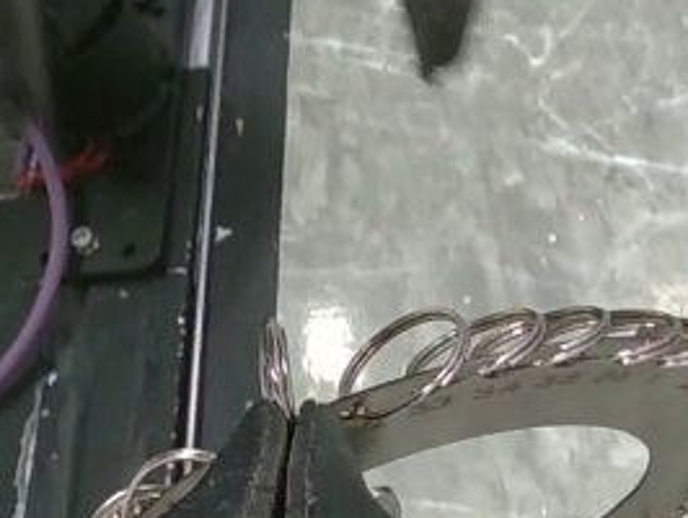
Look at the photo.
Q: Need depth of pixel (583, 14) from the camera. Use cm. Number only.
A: 48
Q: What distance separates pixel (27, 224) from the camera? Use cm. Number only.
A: 48
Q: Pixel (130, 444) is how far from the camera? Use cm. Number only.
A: 42
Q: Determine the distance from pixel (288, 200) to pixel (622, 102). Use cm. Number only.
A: 15
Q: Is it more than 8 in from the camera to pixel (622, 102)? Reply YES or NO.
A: YES
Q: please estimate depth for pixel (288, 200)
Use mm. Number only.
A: 462
